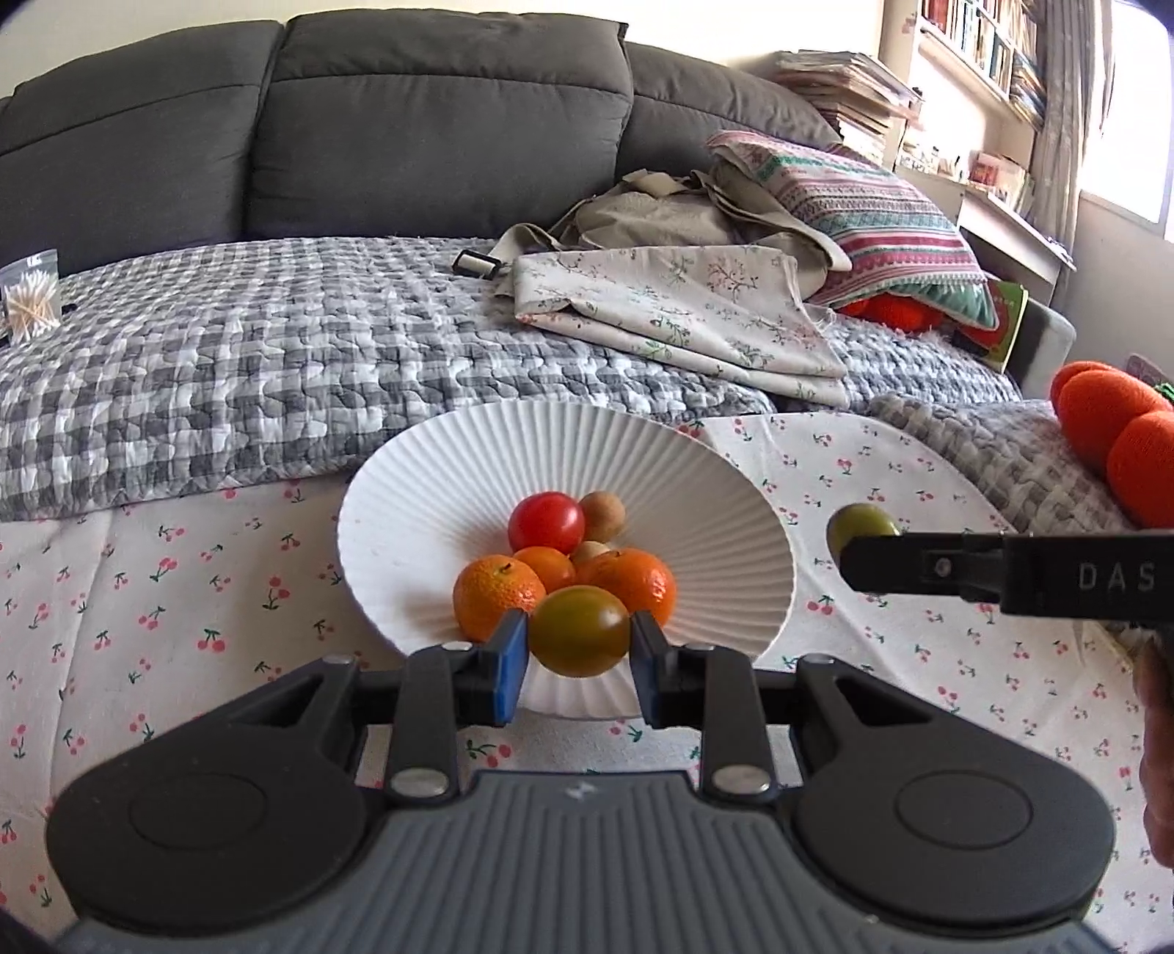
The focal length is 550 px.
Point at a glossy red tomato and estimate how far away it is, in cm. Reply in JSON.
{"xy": [548, 518], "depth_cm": 26.3}
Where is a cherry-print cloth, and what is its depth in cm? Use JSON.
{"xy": [136, 617], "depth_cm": 20.1}
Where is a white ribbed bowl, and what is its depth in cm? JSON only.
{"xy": [430, 505], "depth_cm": 27.2}
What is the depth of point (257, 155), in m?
0.59
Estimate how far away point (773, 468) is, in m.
0.38
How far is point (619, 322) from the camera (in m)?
0.41
